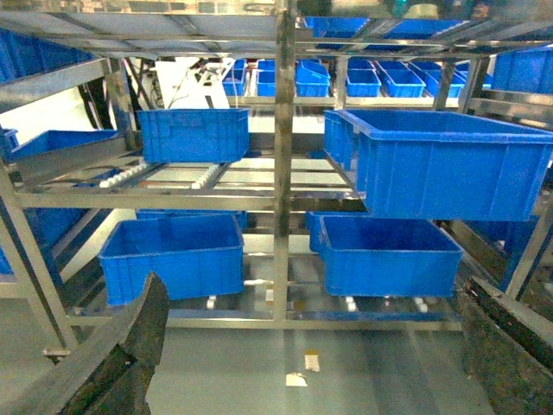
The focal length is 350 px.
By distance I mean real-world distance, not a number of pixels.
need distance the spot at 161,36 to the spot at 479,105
1.129 m

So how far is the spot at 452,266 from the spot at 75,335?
1.179 m

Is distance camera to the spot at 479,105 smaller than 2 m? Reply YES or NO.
YES

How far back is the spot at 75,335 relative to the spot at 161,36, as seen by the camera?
0.161 m

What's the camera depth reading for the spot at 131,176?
1.005 m

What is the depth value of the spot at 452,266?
1.095 m

